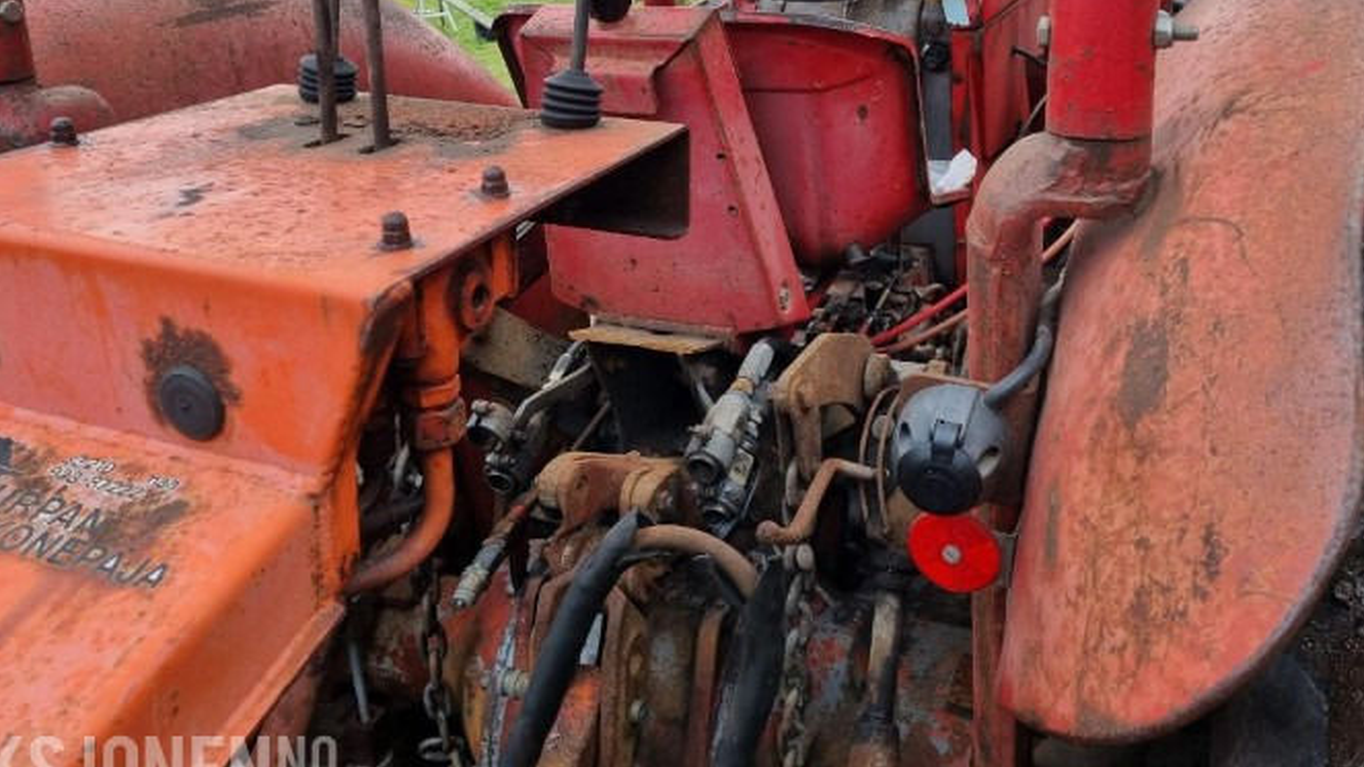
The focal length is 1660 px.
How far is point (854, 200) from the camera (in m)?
2.25
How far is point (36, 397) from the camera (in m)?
1.44
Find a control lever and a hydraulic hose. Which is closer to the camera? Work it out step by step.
Control lever: at (577, 83), depth ≈ 165.5 cm
Hydraulic hose: at (420, 531), depth ≈ 144.8 cm
Compare the depths: 144.8 < 165.5
Answer: hydraulic hose
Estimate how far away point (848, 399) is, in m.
1.81
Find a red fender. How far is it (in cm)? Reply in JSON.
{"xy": [1208, 364], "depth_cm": 124.1}
